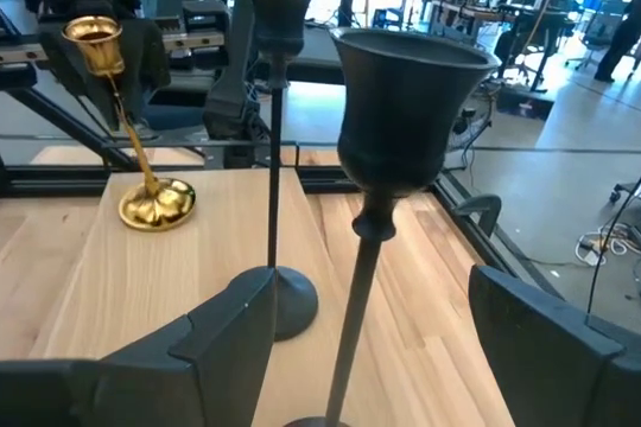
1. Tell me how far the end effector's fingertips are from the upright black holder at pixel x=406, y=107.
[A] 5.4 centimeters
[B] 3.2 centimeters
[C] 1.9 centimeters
A
